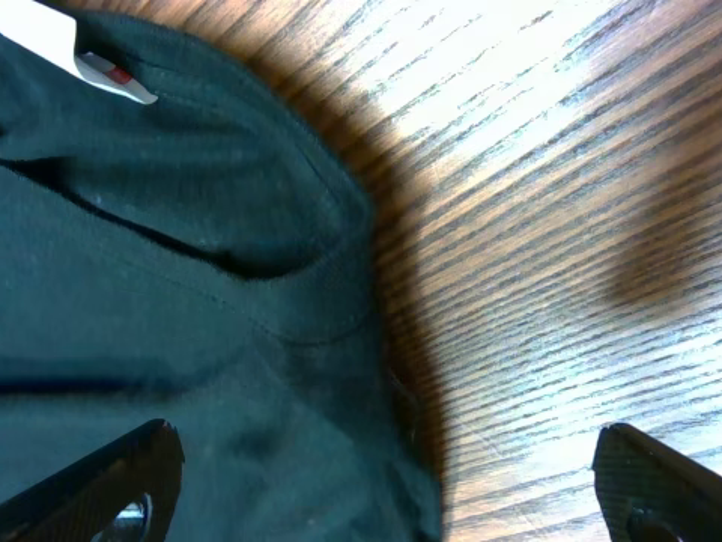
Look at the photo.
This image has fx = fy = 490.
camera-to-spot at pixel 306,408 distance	153 mm
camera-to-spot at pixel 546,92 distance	100 mm
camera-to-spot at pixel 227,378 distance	163 mm
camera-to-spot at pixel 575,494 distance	138 mm
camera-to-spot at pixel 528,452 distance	139 mm
